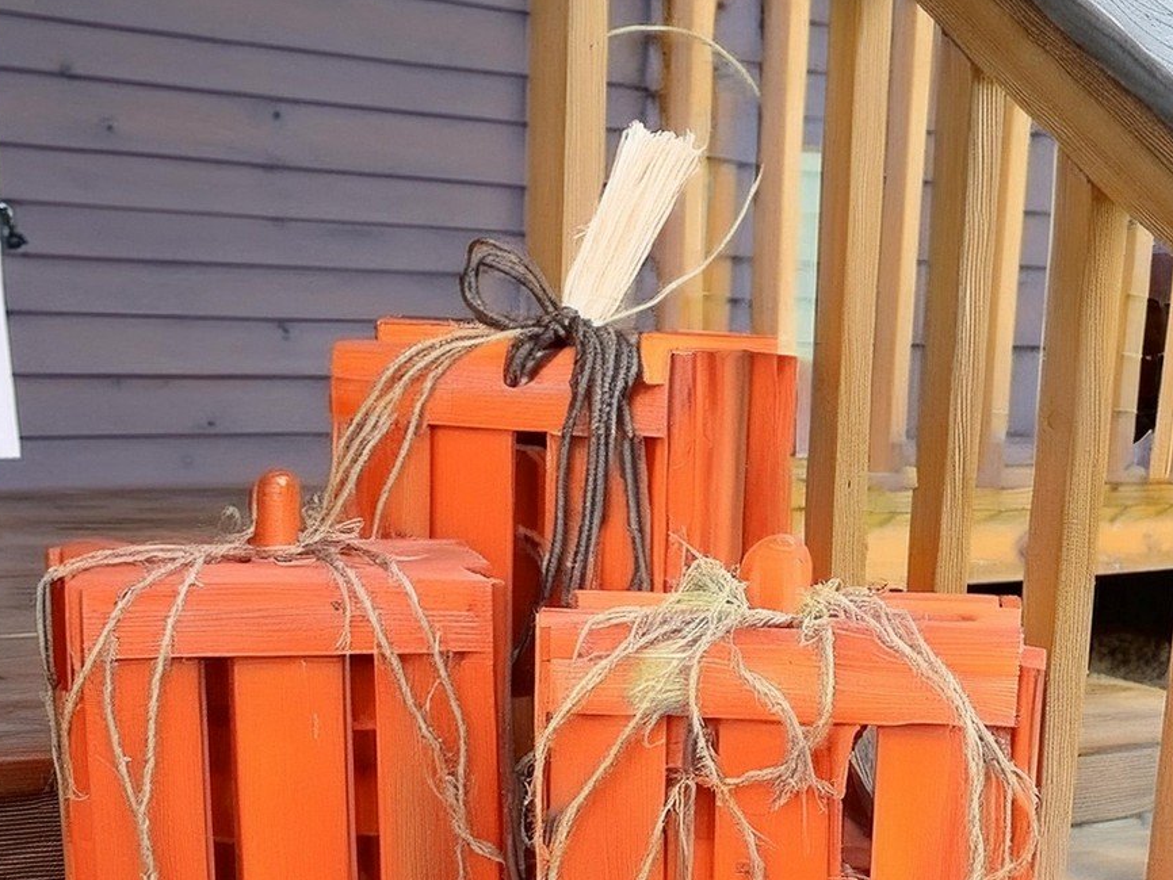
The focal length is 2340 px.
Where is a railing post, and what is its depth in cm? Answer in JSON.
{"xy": [1072, 502], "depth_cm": 160.6}
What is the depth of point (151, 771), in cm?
152.5
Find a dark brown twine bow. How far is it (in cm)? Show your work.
Position in the image: (584, 406)
Edges: (522, 253), (633, 588)
Size in pixels = √((633 − 522)² + (588 − 253)²) = 353 px
Real size ≈ 24.7 cm
Distance from the camera = focal length × real size / size in pixels = 2340 × 24.7 / 353 = 163.7 cm
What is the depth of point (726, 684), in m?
1.379
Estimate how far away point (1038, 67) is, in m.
1.539
